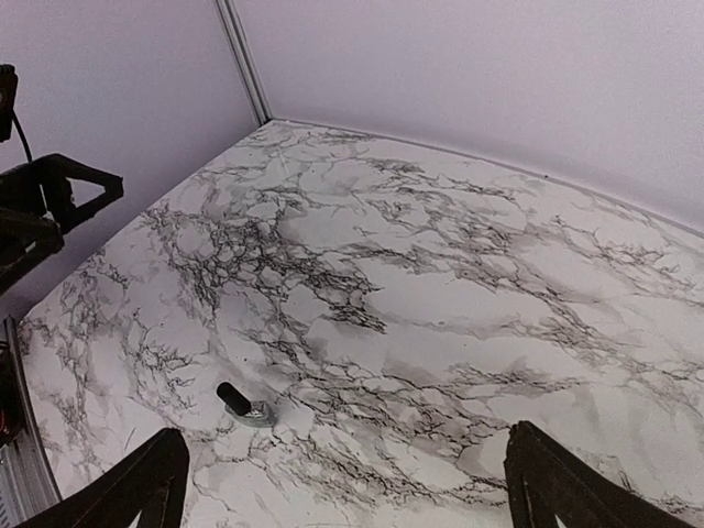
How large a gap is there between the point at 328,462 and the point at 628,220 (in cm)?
44.6

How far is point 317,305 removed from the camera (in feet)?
1.34

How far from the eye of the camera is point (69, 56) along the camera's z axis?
49.6 centimetres

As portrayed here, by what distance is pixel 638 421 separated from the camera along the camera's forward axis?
23.3 centimetres

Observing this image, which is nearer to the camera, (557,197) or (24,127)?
(557,197)

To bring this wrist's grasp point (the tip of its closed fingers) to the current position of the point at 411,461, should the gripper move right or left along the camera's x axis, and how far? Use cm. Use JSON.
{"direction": "right", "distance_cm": 5.4}

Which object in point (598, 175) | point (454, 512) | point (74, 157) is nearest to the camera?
point (454, 512)

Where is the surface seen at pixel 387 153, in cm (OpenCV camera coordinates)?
(7.4, -17.5, 60.2)

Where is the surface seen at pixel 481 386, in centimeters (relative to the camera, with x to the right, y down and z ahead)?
(12.0, 10.9, 30.2)

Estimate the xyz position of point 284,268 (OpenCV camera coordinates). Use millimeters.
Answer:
(-71, 10, 460)

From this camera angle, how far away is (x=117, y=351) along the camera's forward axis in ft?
1.39

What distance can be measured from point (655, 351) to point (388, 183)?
0.41 metres

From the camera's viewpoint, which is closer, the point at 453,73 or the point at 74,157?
the point at 453,73

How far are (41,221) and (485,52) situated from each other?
530mm

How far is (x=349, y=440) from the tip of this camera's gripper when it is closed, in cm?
22.5

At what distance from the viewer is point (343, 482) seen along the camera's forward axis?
0.27 metres

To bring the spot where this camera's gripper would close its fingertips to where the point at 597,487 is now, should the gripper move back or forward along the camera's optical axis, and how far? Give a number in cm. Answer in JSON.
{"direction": "back", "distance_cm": 3.8}

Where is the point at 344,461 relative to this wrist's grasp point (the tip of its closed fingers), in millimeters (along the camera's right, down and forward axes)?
(1, 112, 189)

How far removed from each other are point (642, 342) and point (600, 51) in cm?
33.5

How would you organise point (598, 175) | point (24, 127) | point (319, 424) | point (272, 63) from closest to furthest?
point (319, 424), point (598, 175), point (24, 127), point (272, 63)

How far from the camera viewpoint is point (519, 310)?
0.34 meters

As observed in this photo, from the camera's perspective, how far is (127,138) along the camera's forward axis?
25.52 inches

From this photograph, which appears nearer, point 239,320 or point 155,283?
point 239,320

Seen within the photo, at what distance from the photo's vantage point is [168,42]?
0.64 metres

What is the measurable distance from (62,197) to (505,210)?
1.562ft

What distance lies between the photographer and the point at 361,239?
0.47 meters

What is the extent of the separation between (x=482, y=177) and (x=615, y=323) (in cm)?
27.9
